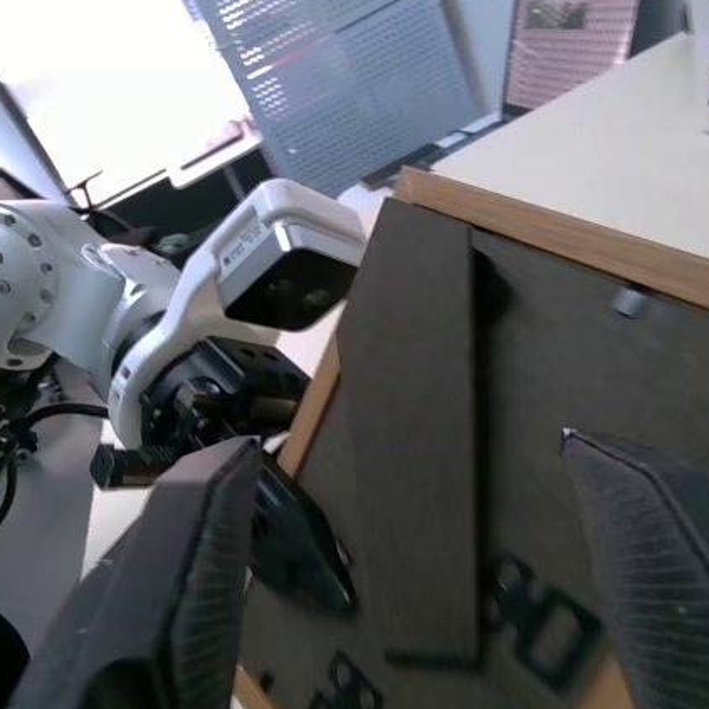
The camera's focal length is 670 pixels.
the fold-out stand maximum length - 12.7 cm
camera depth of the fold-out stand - 17.5 cm
